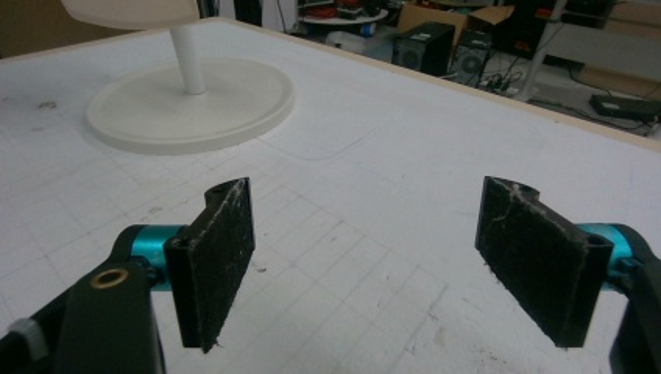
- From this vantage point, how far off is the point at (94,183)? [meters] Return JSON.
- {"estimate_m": 0.259}
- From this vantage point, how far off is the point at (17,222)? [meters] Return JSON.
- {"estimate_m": 0.226}
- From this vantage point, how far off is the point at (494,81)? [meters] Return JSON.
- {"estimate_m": 2.045}
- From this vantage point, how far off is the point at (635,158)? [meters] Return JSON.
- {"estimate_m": 0.303}
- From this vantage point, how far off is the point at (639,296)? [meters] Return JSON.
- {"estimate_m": 0.061}
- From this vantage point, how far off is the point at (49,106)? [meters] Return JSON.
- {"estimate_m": 0.356}
